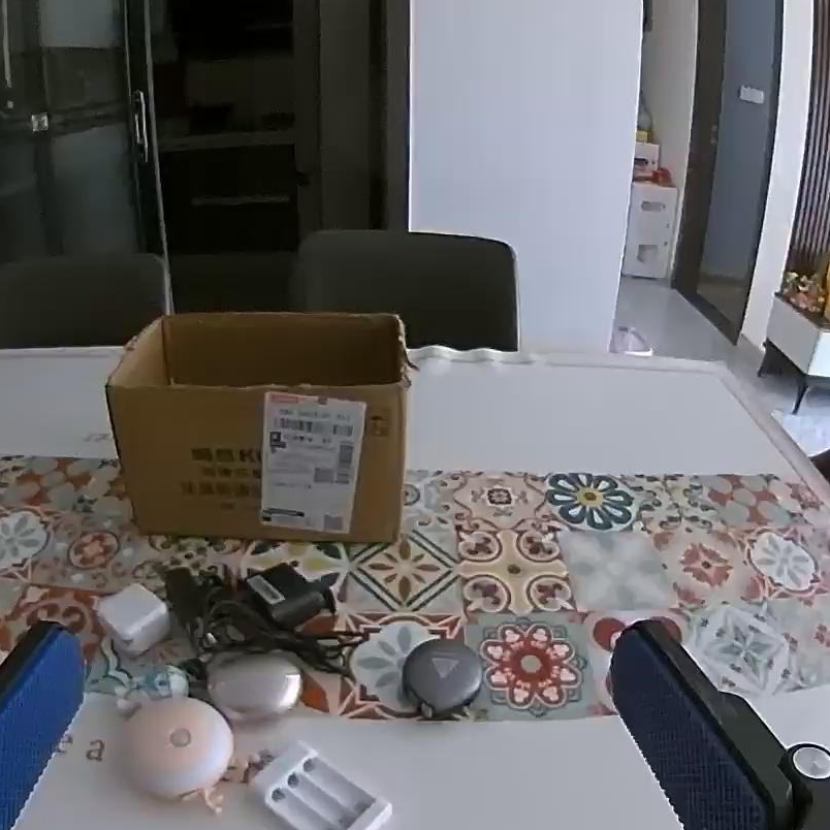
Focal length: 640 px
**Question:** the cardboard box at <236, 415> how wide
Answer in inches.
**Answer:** About 9.1in.

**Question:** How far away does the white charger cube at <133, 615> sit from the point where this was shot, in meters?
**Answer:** The camera is 0.435m from the white charger cube at <133, 615>.

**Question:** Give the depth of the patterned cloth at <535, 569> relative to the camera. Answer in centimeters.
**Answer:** Around 51.1cm.

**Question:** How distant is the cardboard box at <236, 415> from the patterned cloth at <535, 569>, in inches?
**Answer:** About 10.8in.

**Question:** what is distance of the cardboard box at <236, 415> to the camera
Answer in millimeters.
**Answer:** It's about 474mm away.

